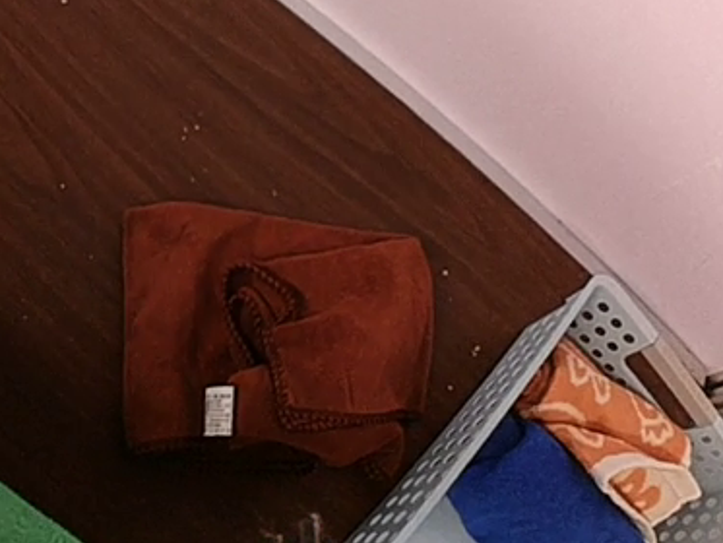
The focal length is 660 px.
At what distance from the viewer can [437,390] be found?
1.407 ft

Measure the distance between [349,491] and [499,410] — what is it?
10.5 cm

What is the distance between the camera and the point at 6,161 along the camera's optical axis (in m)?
0.359

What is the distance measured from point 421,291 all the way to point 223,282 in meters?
0.119

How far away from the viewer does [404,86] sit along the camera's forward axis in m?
0.534

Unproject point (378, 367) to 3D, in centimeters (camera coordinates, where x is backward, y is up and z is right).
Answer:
(-34.5, -5.0, 0.9)

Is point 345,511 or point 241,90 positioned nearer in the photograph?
point 345,511

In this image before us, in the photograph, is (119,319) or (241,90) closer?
(119,319)

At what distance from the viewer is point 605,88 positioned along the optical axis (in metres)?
0.442

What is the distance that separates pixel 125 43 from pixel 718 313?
53.1 cm

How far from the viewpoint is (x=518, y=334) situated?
474 mm

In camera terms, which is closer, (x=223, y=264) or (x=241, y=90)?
(x=223, y=264)

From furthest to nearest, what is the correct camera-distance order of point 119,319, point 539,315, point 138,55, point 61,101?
point 539,315 > point 138,55 > point 61,101 > point 119,319

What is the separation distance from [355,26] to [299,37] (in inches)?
2.24

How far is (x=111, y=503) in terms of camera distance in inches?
12.68

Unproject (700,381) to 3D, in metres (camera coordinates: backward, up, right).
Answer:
(-0.560, -0.107, 0.319)

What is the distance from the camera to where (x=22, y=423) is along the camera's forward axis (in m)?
0.315

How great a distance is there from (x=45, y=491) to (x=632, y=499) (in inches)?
14.02

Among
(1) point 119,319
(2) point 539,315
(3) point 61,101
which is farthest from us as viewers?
(2) point 539,315

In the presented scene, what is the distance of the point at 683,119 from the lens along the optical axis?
42.4 cm

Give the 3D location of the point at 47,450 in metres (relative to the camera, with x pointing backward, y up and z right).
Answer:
(-0.317, -0.100, -0.166)

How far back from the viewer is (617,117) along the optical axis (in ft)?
1.490

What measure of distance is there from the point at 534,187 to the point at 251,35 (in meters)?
0.264
